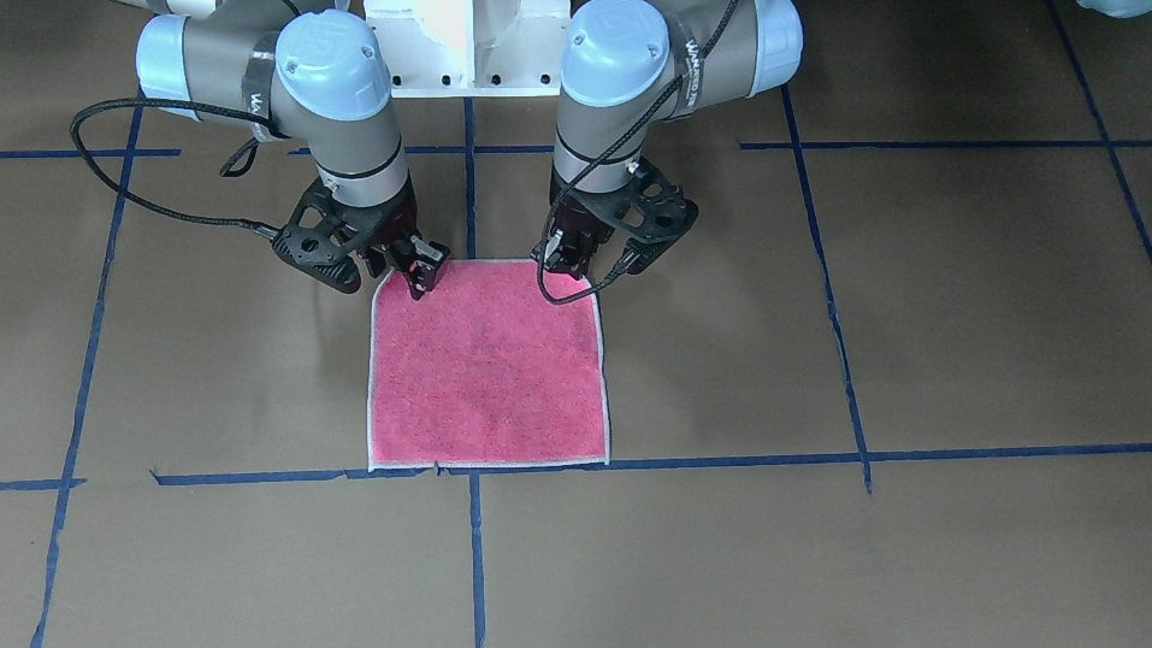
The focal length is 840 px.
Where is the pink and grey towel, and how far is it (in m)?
(471, 364), 0.884 m
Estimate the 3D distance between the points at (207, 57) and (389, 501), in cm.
42.2
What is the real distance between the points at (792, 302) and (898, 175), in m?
0.239
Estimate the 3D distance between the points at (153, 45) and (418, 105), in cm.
42.4
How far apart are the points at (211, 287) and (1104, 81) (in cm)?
113.8
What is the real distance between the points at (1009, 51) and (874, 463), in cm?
63.8
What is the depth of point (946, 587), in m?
0.808
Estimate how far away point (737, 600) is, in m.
0.791
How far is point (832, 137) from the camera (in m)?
1.023
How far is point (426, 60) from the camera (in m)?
1.023
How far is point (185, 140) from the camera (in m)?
0.976
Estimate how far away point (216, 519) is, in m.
0.805
